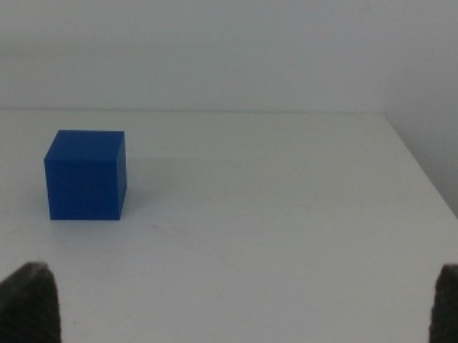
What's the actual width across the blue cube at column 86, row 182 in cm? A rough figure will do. approx. 6 cm
